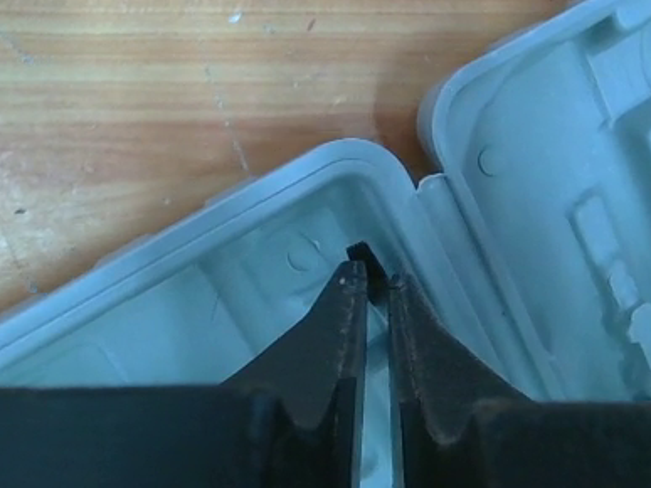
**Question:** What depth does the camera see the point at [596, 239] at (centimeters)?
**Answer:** 16.4 cm or so.

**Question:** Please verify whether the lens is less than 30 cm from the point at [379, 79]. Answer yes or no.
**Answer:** Yes.

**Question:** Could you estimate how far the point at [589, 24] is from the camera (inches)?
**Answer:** Maybe 5.9 in.

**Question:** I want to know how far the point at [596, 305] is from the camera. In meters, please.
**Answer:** Around 0.169 m.

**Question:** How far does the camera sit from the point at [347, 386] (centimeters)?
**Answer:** 8.7 cm from the camera.

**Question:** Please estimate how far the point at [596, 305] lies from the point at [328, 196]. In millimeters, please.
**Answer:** Estimated: 79 mm.

